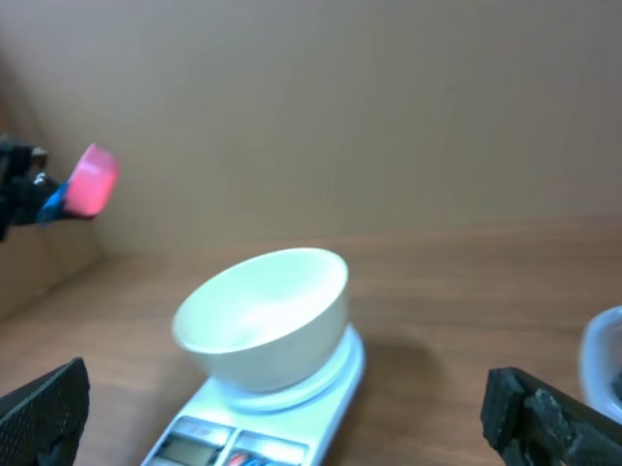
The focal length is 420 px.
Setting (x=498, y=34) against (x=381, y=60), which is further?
(x=381, y=60)

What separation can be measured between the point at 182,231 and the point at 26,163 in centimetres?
49.7

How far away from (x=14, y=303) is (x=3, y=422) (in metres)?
1.016

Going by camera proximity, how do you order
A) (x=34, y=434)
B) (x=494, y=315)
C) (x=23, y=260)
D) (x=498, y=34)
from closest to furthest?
(x=34, y=434)
(x=494, y=315)
(x=498, y=34)
(x=23, y=260)

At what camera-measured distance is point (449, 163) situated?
59.3 cm

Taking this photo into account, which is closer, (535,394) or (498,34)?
(535,394)

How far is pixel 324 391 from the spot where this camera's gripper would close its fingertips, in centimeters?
28.5

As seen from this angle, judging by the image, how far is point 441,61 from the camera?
0.538 metres

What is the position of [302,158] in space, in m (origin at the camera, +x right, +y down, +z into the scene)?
(-0.014, -0.122, 0.691)

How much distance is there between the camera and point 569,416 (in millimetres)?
73

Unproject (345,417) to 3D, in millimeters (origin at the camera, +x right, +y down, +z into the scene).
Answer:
(29, 159, 362)

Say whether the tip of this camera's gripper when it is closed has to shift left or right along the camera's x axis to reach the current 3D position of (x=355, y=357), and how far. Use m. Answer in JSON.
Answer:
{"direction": "right", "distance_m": 0.046}

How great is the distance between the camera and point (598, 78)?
479 mm

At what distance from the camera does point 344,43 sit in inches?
22.77

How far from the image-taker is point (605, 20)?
1.489 ft

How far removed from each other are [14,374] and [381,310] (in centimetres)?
55.5

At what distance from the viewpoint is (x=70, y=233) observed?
99.1 centimetres

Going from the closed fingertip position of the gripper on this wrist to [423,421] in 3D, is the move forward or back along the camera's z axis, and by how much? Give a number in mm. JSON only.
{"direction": "forward", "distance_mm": 242}

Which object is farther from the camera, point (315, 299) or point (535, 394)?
point (315, 299)

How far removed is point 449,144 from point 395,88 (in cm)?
10.5

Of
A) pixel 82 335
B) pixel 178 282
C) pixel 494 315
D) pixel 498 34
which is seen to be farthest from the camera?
pixel 178 282

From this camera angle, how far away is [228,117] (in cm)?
71.6

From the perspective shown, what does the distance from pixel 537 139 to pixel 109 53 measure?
0.731 m

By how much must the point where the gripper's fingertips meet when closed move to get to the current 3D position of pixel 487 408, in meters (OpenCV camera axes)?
(0.046, 0.007, 0.005)

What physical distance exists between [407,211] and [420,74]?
7.90 inches

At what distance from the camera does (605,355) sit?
0.886 feet

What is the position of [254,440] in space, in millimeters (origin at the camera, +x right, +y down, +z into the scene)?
(-46, 168, 337)
